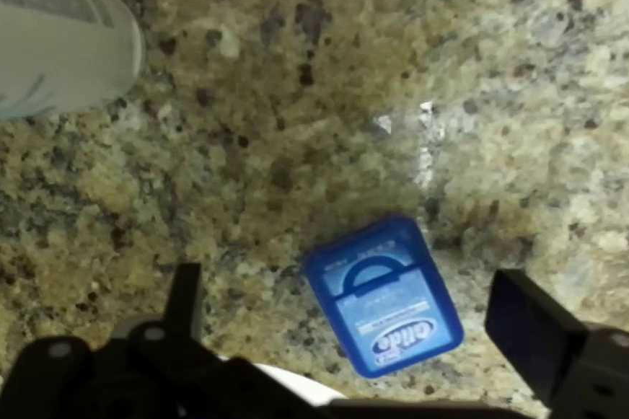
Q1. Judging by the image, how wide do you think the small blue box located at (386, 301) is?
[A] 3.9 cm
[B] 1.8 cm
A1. A

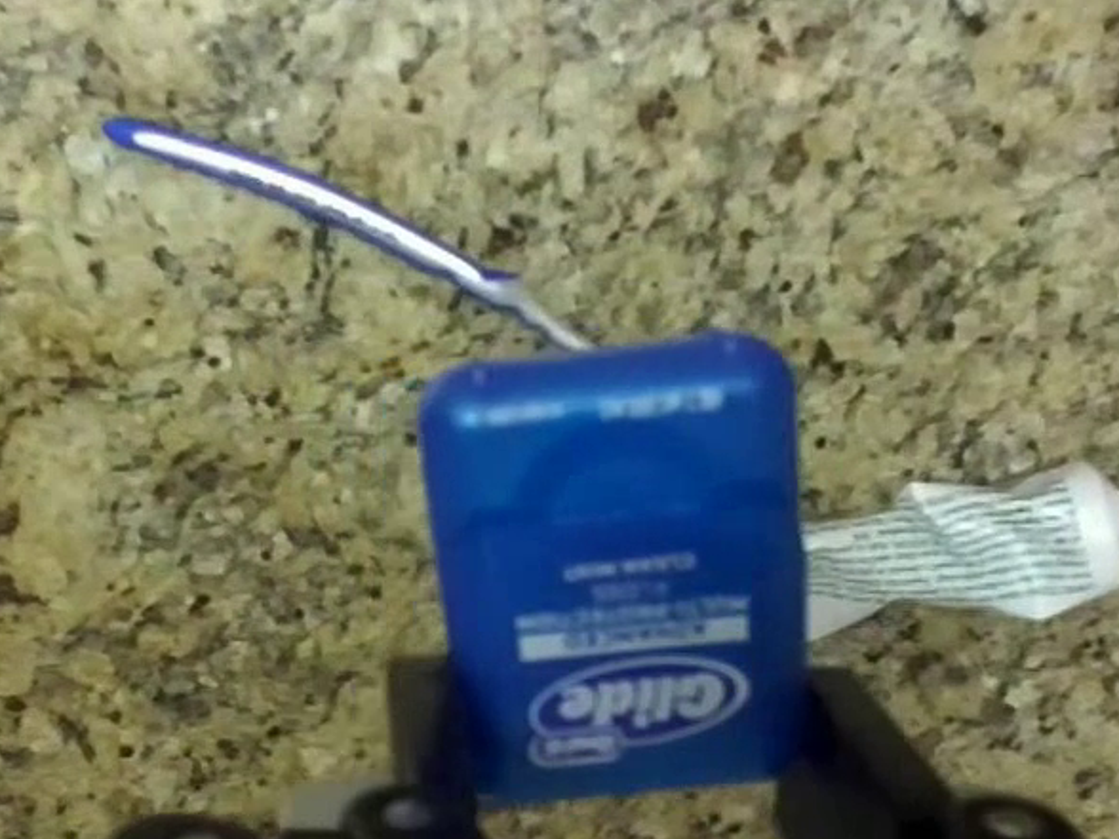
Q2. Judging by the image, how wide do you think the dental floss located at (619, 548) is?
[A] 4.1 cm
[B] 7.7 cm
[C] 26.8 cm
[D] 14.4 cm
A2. A

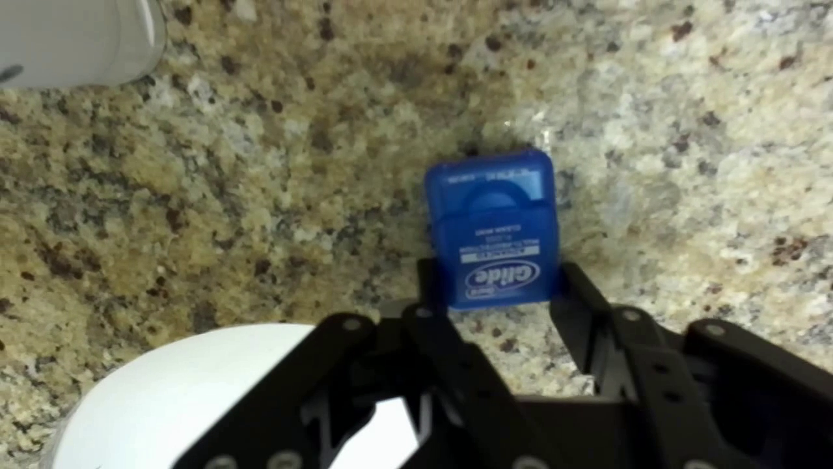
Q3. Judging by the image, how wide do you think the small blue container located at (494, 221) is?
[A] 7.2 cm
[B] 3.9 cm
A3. B

